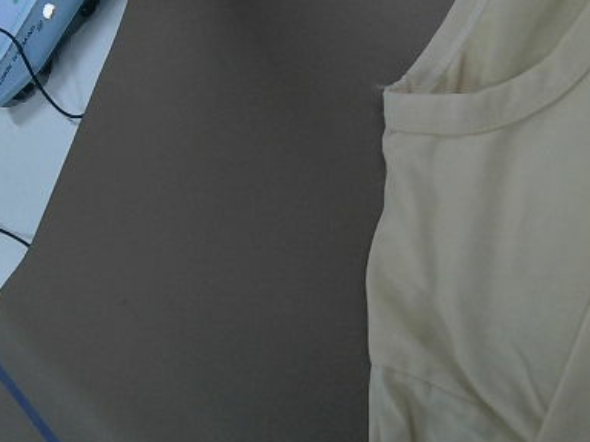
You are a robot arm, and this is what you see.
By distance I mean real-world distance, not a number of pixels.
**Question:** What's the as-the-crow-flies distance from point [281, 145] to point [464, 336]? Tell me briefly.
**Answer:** Somewhere around 14.8 cm.

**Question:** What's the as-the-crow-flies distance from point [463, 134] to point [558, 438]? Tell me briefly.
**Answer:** Somewhere around 13.7 cm.

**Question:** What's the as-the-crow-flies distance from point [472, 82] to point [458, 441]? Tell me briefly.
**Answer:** Somewhere around 16.3 cm.

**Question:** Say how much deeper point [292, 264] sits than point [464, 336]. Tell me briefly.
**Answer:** 6.4 cm farther.

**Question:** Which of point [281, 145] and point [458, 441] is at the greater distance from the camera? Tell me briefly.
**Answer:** Point [281, 145].

